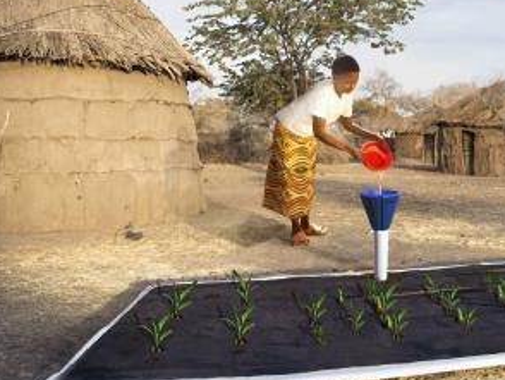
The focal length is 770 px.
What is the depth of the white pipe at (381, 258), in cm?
539.1
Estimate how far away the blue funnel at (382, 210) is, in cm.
527.0
